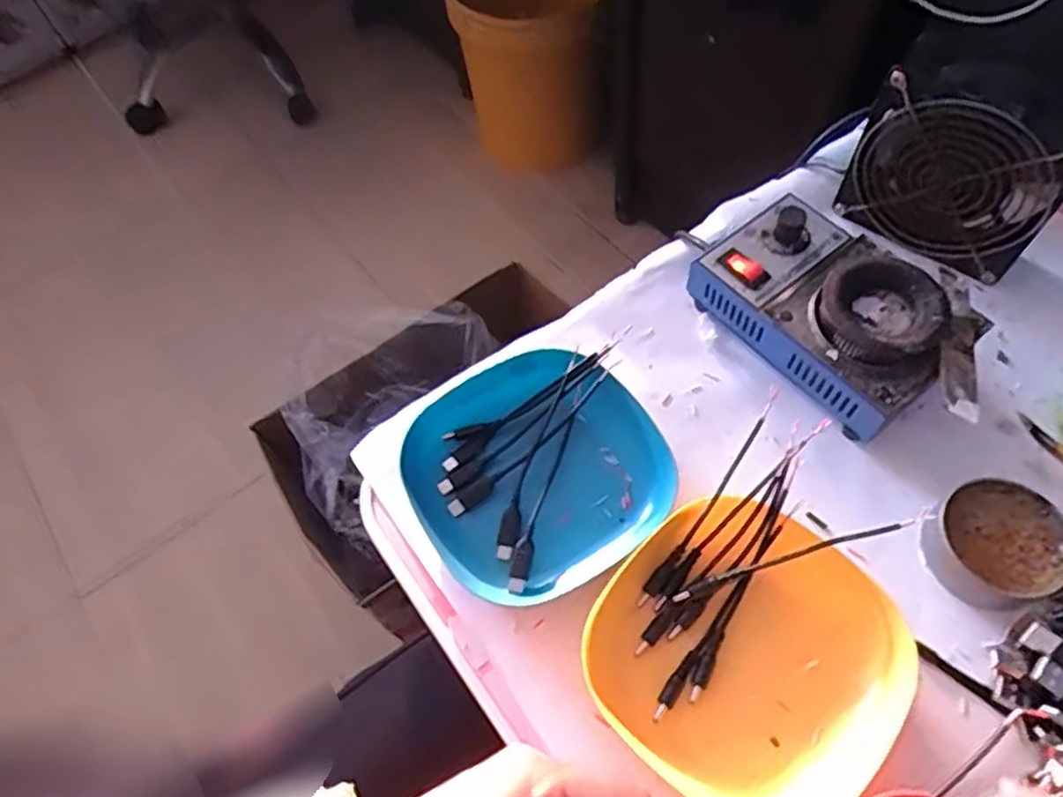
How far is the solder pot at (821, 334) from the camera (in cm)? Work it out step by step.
Edge pixels: (738, 228), (927, 388)
Physical span ≈ 15.4 cm
Span in the image = √((927 - 738)² + (388 - 228)²) = 248 px
Focal length ≈ 700 px
Depth = focal length × physical span / span in the image = 700 × 15.4 / 248 = 43.5 cm
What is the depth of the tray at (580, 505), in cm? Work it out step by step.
Edge pixels: (432, 545), (642, 406)
Physical span ≈ 14.8 cm
Span in the image = √((642 - 432)² + (545 - 406)²) = 252 px
Depth = focal length × physical span / span in the image = 700 × 14.8 / 252 = 41.1 cm
